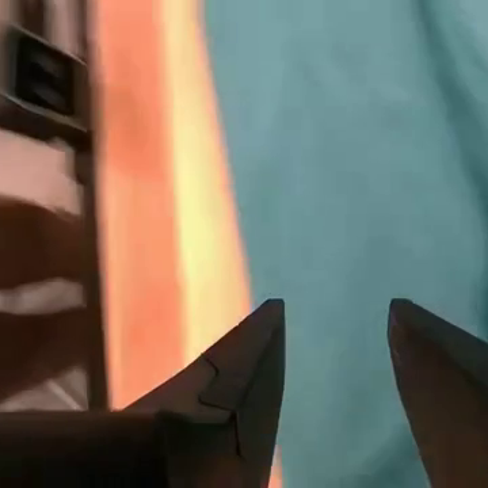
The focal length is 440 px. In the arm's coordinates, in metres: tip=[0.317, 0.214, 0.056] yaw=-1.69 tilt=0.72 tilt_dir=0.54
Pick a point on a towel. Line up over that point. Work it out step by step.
Towel: at (481, 136)
Spot straight below the gripper: (409, 324)
Offset right in the picture ≈ 0.030 m
Offset up in the picture ≈ 0.069 m
Picture right, in the arm's axes = (cos(yaw), sin(yaw)) = (cos(-1.69), sin(-1.69)) = (-0.119, -0.993)
Picture up, in the arm's axes = (-sin(yaw), cos(yaw)) = (0.993, -0.119)
Move = offset right · picture right + offset up · picture up = 0.030 · (-0.119, -0.993) + 0.069 · (0.993, -0.119) = (0.065, -0.038) m
Goal = tip + move = (0.317, 0.214) + (0.065, -0.038) = (0.382, 0.176) m
Length of the move = √(0.065² + (-0.038)²) = 0.075 m
Already lined up (within 0.02 m)? 0.075 ≥ 0.02, so no
